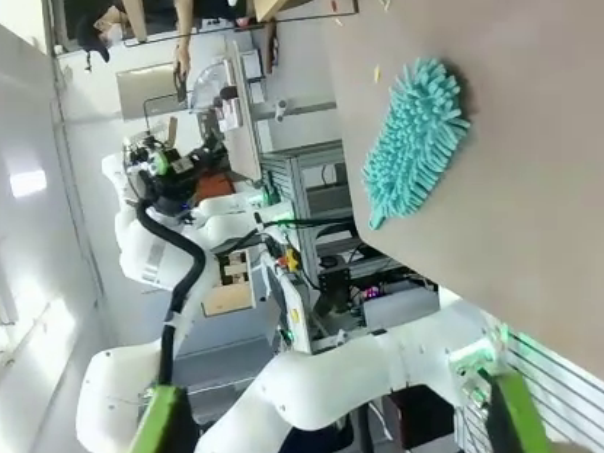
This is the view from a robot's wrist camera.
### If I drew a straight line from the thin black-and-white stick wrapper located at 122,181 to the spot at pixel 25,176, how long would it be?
I can't find the thin black-and-white stick wrapper in this picture.

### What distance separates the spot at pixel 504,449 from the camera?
Estimated at 0.12 metres.

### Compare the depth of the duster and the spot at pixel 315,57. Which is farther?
The spot at pixel 315,57 is further away.

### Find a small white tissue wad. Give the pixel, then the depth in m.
I can't tell, because I don't see any small white tissue wad.

